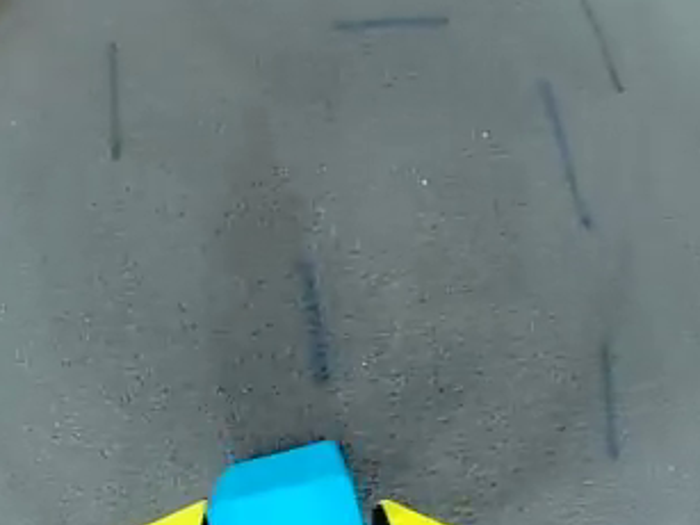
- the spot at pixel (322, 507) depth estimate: 0.083 meters
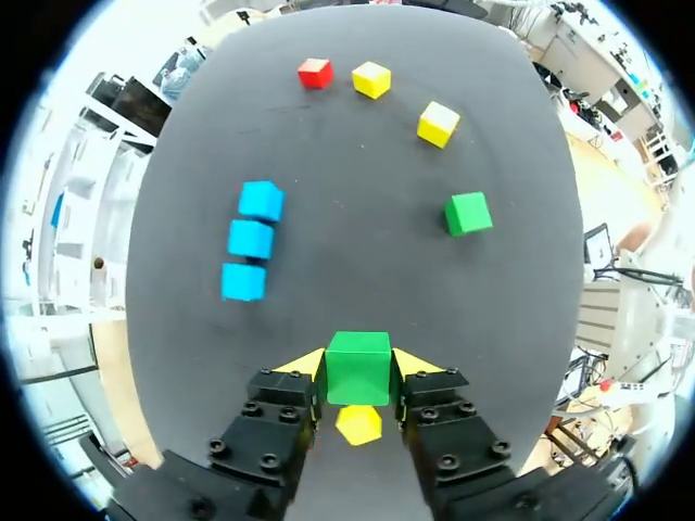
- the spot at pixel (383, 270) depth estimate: 0.202 meters
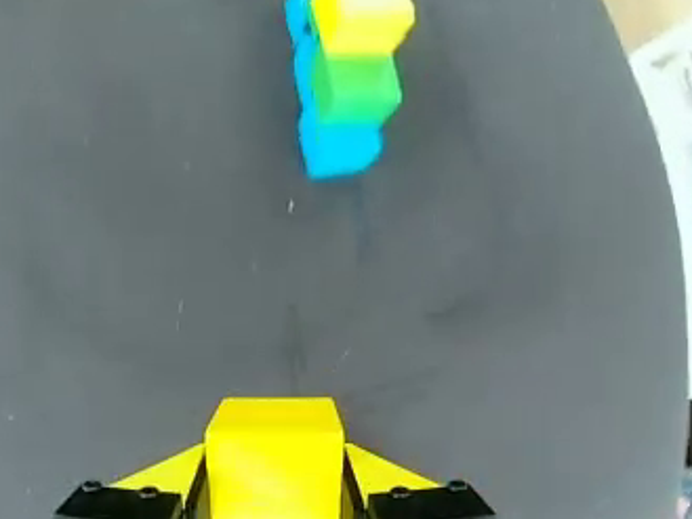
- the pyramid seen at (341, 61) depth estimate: 0.168 meters
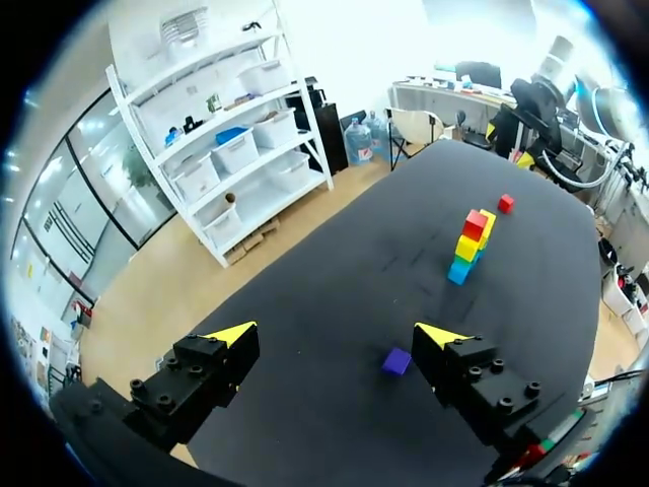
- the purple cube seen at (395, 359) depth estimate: 0.242 meters
